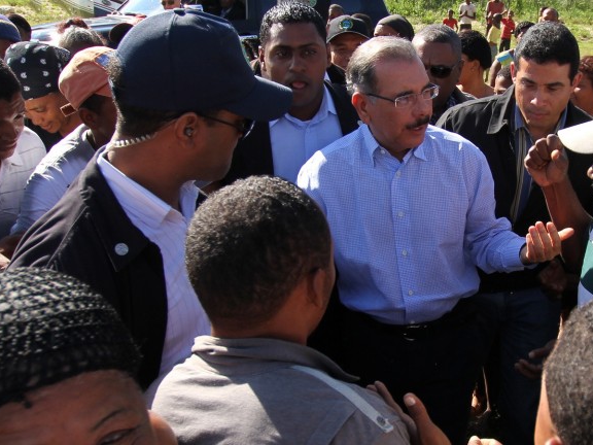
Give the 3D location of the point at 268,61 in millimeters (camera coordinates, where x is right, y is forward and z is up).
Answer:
(-166, 3893, 948)

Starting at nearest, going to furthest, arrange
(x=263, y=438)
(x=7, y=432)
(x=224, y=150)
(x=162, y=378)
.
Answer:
1. (x=7, y=432)
2. (x=263, y=438)
3. (x=162, y=378)
4. (x=224, y=150)

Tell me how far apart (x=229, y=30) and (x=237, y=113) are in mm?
283

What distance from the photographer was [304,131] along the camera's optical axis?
364cm

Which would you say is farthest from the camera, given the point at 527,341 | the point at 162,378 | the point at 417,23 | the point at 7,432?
the point at 417,23

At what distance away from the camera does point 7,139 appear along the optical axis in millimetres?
2976

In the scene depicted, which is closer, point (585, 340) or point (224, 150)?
point (585, 340)

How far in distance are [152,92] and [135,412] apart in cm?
111

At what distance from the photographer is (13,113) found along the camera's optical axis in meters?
2.99

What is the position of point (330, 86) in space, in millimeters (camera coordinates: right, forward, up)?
(202, 3860, 797)

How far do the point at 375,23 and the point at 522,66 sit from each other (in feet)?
21.3

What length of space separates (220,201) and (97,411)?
0.66m

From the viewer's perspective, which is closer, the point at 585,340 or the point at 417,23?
the point at 585,340

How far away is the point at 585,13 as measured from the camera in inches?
1207

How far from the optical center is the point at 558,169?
9.63ft

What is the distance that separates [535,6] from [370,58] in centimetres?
3108

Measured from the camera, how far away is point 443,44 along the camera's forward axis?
4.93 m

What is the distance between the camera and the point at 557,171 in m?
2.94

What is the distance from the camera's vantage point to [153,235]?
2109 mm

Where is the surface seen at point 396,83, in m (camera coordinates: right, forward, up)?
(0.46, 3.02, 0.63)

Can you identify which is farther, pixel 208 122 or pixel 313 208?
pixel 208 122

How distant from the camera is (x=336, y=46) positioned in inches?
232

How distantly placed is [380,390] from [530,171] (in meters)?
1.66
